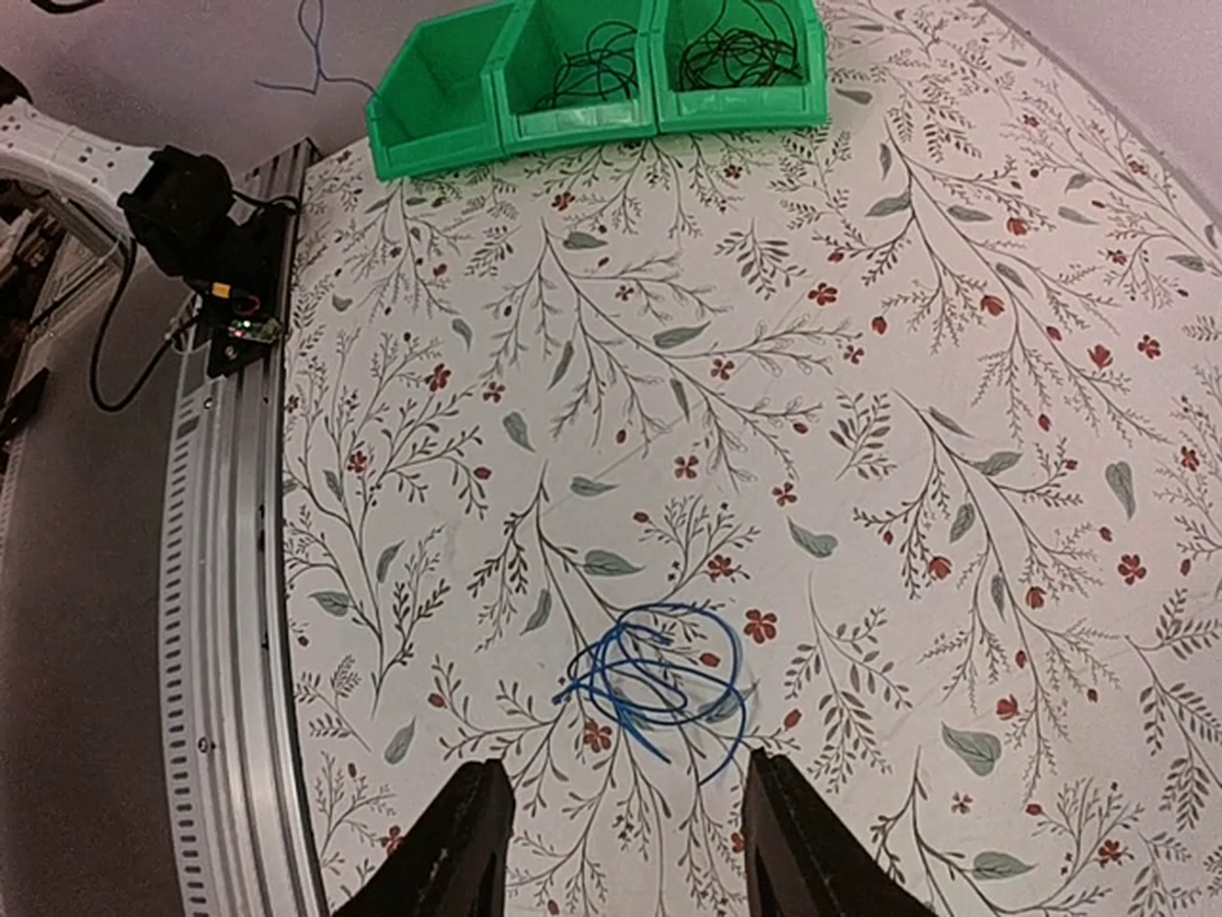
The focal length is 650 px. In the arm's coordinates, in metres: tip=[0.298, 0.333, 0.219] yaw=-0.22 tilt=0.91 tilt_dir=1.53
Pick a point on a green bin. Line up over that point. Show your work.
Green bin: at (795, 100)
Spot straight below the gripper: (729, 757)
Offset right in the picture ≈ 0.094 m
Offset up in the picture ≈ 0.395 m
Picture right, in the arm's axes = (cos(yaw), sin(yaw)) = (cos(-0.22), sin(-0.22)) = (0.976, -0.218)
Picture up, in the arm's axes = (-sin(yaw), cos(yaw)) = (0.218, 0.976)
Move = offset right × picture right + offset up × picture up = 0.094 × (0.976, -0.218) + 0.395 × (0.218, 0.976) = (0.178, 0.365) m
New position = tip + move = (0.298, 0.333) + (0.178, 0.365) = (0.476, 0.698) m
Distance to move = √(0.178² + 0.365²) = 0.406 m
Lined up to begin with (within 0.02 m)? 0.406 ≥ 0.02, so no
